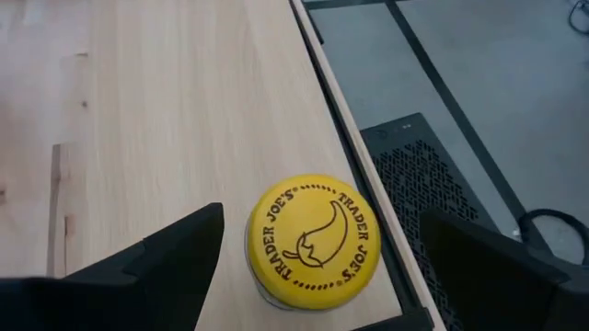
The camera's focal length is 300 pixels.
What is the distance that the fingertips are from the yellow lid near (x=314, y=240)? 9 mm
